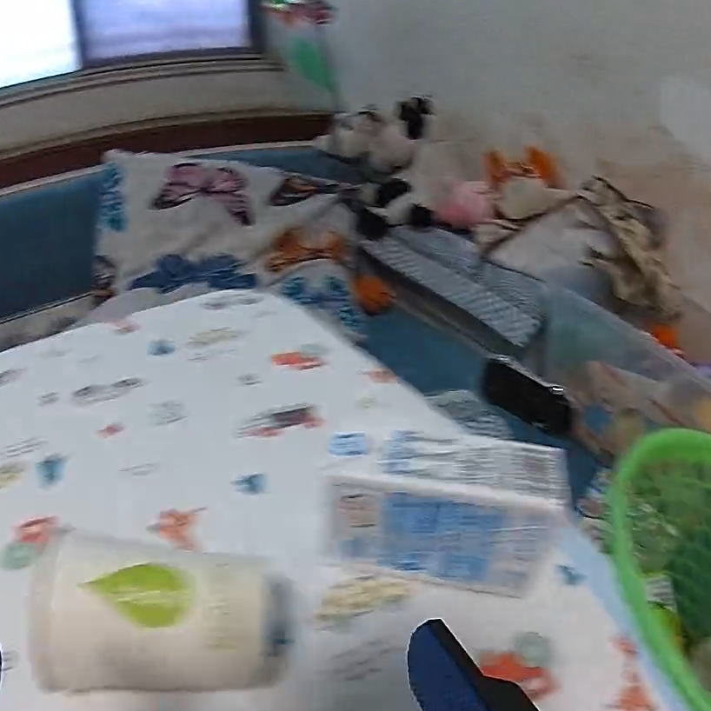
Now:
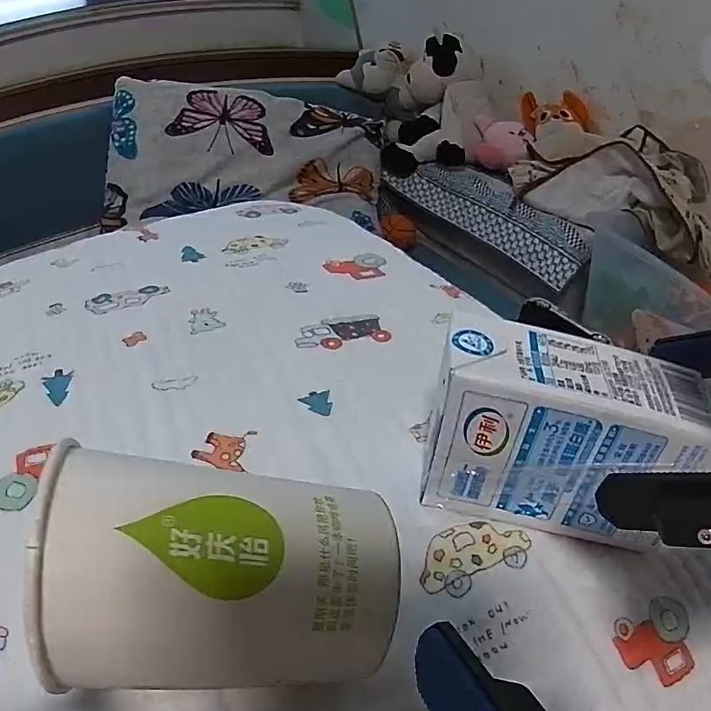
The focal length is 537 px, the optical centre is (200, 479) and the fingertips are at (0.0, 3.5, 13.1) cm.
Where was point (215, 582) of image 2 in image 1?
[145, 619]
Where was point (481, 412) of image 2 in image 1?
[351, 497]
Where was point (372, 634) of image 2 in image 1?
[250, 654]
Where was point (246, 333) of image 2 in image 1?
[200, 424]
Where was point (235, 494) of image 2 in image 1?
[163, 561]
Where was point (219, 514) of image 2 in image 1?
[150, 576]
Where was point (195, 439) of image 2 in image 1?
[152, 515]
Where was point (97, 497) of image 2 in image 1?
[77, 564]
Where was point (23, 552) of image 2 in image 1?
[24, 600]
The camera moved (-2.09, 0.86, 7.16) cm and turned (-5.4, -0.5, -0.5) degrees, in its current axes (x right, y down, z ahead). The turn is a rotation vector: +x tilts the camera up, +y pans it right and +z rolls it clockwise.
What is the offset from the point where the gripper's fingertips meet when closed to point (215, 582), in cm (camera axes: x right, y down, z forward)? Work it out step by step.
Match in image 1: (145, 619)
Lens distortion: small
With the camera's turn undone = (145, 619) rotated by (5.4, 0.5, 0.5) degrees = (150, 566)
Disparity in x = 150 - 215 = -65 px
Pixels from centre = 150 - 200 = -50 px
Depth = (focal length · move right - pixels from centre · move ahead) / disparity = (537 · (-2.09) - (-50) · 7.16) / (-65) = (-1122.33 - (-358)) / (-65) = -764.33 / (-65) = 11.8 cm
Right of the camera = (x - centre x) · depth / focal length = (215 - 200) · 11.8 / 537 = 0.3 cm
Down from the camera = (y - centre y) · depth / focal length = (582 - 479) · 11.8 / 537 = 2.3 cm
Offset = (right, down, depth) - fingertips = (0.3, 2.3, 11.8) - (0.0, 3.5, 13.1) = (0.3, -1.2, -1.3) cm
Between the fingers? maybe
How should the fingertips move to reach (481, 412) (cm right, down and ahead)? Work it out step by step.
Match in image 1: (351, 497)
Lens distortion: too large to triangulate
Depth ≈ 14.9 cm
Right of the camera ≈ 8.7 cm
Down from the camera ≈ -2.1 cm
Offset = (right, down, depth) - fingertips = (8.7, -2.1, 14.9) - (0.0, 3.5, 13.1) = (8.7, -5.6, 1.8) cm
Between the fingers? no
